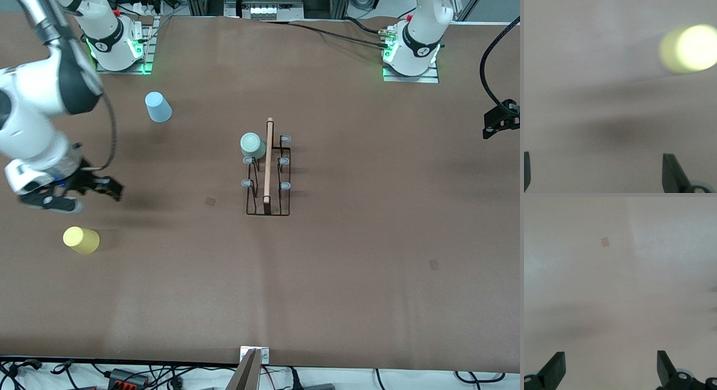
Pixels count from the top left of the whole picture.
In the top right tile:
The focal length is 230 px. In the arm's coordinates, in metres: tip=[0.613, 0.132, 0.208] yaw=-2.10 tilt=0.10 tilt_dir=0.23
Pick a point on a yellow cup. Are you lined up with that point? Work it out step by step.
Yellow cup: at (692, 49)
Where the gripper would land: (614, 107)
Gap right in the picture ≈ 0.103 m
Gap up in the picture ≈ 0.087 m
Picture right, in the arm's axes = (cos(yaw), sin(yaw)) = (cos(-2.10), sin(-2.10)) = (-0.505, -0.863)
Picture up, in the arm's axes = (-sin(yaw), cos(yaw)) = (0.863, -0.505)
Move = gap right × picture right + gap up × picture up = 0.103 × (-0.505, -0.863) + 0.087 × (0.863, -0.505) = (0.023, -0.133) m
Goal = tip + move = (0.613, 0.132) + (0.023, -0.133) = (0.636, -0.001) m
Distance to move = √(0.023² + (-0.133)²) = 0.135 m
Lined up (within 0.02 m)? 0.135 ≥ 0.02, so no
